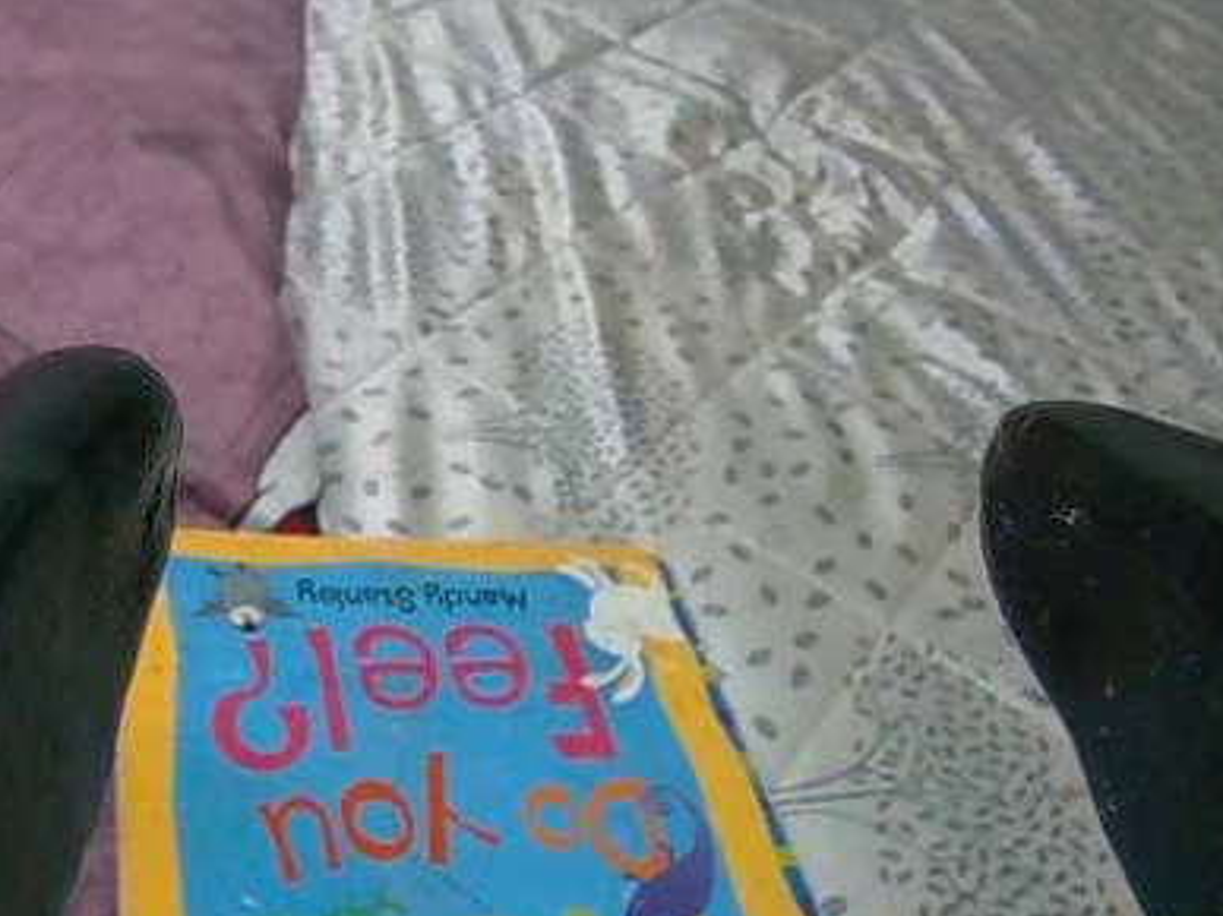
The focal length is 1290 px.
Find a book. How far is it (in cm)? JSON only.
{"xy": [453, 854], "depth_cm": 30.6}
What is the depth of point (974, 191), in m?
0.626
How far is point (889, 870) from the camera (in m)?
0.338
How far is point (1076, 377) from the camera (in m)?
0.514
